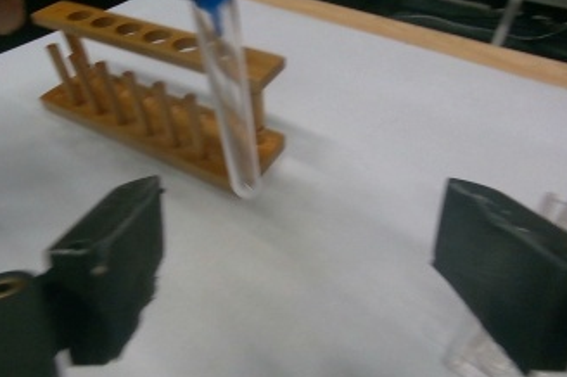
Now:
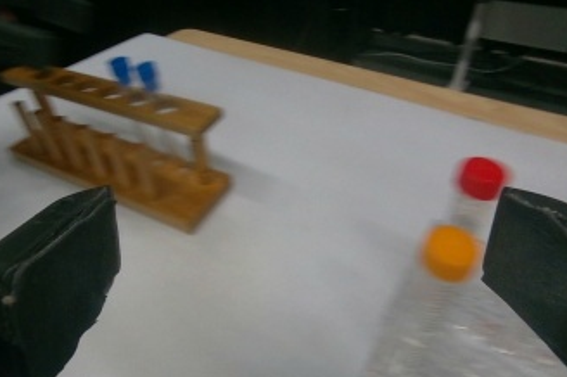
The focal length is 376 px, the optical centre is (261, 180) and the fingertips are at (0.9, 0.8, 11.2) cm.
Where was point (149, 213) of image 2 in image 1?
[197, 173]
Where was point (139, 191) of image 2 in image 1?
[185, 149]
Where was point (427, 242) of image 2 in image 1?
out of view
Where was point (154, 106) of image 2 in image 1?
[208, 53]
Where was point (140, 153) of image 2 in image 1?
[188, 107]
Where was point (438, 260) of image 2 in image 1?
out of view
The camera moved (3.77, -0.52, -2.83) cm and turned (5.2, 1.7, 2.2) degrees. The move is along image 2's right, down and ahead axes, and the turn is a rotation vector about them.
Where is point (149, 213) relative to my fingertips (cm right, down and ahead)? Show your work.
Match in image 1: (197, 173)
Lens distortion: small
Without the rotation = (197, 173) rotated by (-5.2, -1.7, -2.2) degrees = (186, 210)
Parallax in x = 186 − 149 = 37 px
Pixels from centre = 186 − 261 = -75 px
Depth = (focal length × move right − pixels from centre × move ahead) ÷ parallax = (376 × 3.77 − (-75) × (-2.83)) ÷ 37 = (1417.52 − 212.25) ÷ 37 = 1205.27 ÷ 37 = 32.6 cm
Right of the camera = (x − centre x) × depth ÷ focal length = (149 − 261) × 32.6 ÷ 376 = -9.7 cm
Down from the camera = (y − centre y) × depth ÷ focal length = (213 − 180) × 32.6 ÷ 376 = 2.9 cm
Offset = (right, down, depth) − fingertips = (-9.7, 2.9, 32.6) − (0.9, 0.8, 11.2) = (-10.6, 2.1, 21.4) cm
Between the fingers? no
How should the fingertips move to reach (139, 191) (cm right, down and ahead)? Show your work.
Match in image 1: (185, 149)
Lens distortion: small
Without the rotation = (185, 149) rotated by (-5.2, -1.7, -2.2) degrees = (173, 186)
Parallax in x = 173 − 139 = 34 px
Pixels from centre = 173 − 261 = -88 px
Depth = (focal length × move right − pixels from centre × move ahead) ÷ parallax = (376 × 3.77 − (-88) × (-2.83)) ÷ 34 = (1417.52 − 249.04) ÷ 34 = 1168.48 ÷ 34 = 34.4 cm
Right of the camera = (x − centre x) × depth ÷ focal length = (139 − 261) × 34.4 ÷ 376 = -11.2 cm
Down from the camera = (y − centre y) × depth ÷ focal length = (191 − 180) × 34.4 ÷ 376 = 1.0 cm
Offset = (right, down, depth) − fingertips = (-11.2, 1.0, 34.4) − (0.9, 0.8, 11.2) = (-12.1, 0.2, 23.2) cm
Between the fingers? no
